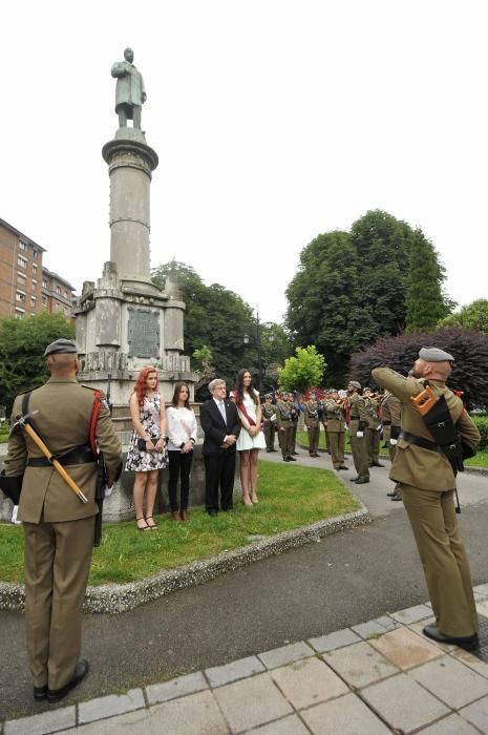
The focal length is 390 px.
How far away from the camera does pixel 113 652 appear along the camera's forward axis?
2889 millimetres

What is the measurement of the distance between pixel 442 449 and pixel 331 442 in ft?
26.3

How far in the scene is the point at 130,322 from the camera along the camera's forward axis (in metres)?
8.45

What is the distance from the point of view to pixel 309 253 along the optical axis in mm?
37844

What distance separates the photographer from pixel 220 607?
3.50m

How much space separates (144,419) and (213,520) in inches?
65.7

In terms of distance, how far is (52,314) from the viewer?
3538 centimetres

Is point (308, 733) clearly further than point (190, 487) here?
No

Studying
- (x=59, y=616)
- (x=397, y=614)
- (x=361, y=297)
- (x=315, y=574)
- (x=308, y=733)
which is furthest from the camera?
(x=361, y=297)

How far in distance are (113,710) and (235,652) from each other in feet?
2.95

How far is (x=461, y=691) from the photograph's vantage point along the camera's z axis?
2363mm

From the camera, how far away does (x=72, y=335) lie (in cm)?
3312

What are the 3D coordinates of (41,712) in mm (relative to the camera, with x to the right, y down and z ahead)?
(-1195, 2034, 2309)

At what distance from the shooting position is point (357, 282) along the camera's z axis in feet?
110

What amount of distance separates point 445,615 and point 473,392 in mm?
14539

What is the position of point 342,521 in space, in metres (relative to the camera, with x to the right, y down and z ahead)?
(1.40, 2.18, 5.56)

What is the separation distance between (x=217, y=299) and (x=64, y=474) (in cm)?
4212

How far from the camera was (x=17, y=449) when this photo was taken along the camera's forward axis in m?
2.83

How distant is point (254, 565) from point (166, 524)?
1419 millimetres

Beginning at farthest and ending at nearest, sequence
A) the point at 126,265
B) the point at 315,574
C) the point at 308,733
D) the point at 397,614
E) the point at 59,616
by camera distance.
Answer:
1. the point at 126,265
2. the point at 315,574
3. the point at 397,614
4. the point at 59,616
5. the point at 308,733

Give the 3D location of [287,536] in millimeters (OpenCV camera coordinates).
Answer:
(532, 2082, 4836)

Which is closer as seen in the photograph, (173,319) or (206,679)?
(206,679)

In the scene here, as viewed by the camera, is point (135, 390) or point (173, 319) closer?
point (135, 390)
